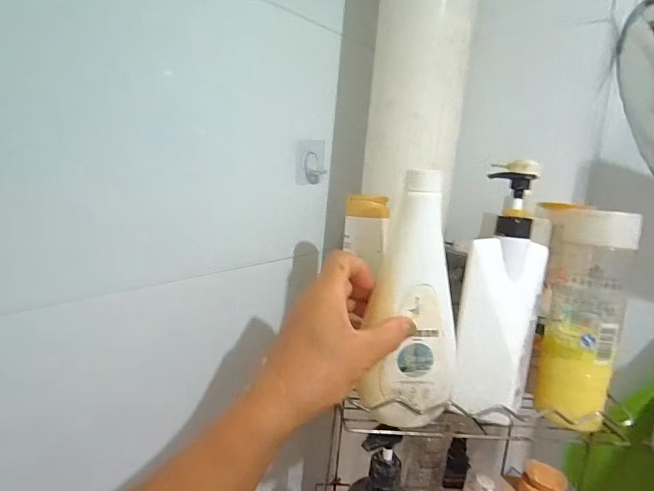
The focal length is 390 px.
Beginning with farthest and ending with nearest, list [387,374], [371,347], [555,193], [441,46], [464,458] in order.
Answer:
1. [555,193]
2. [464,458]
3. [441,46]
4. [387,374]
5. [371,347]

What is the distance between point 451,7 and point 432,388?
0.394 metres

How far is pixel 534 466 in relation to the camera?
397 millimetres

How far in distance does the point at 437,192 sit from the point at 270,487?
0.547 metres

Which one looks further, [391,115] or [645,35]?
[645,35]

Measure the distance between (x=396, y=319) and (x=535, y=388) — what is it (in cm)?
21.0

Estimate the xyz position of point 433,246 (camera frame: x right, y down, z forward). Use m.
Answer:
(0.088, 0.001, 0.334)

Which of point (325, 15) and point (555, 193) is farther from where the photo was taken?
point (555, 193)

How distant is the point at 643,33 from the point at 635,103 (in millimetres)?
96

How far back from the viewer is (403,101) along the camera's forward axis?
17.18 inches

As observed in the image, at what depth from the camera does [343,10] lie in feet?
1.736

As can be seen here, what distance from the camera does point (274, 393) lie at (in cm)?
26.8

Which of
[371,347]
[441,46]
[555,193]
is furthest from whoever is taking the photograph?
[555,193]

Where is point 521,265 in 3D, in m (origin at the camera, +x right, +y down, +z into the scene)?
(0.178, 0.019, 0.372)

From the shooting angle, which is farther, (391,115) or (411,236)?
(391,115)

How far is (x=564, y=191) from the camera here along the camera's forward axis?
588 mm

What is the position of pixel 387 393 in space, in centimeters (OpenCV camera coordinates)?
(5.2, 13.0, 34.5)

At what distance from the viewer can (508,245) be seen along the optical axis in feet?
1.205

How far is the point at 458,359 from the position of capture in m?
0.364

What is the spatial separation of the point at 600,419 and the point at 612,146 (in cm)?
45.9

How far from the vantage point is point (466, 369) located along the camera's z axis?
0.363 metres

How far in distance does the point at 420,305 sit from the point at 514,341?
0.104 m

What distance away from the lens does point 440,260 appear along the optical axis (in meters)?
0.337
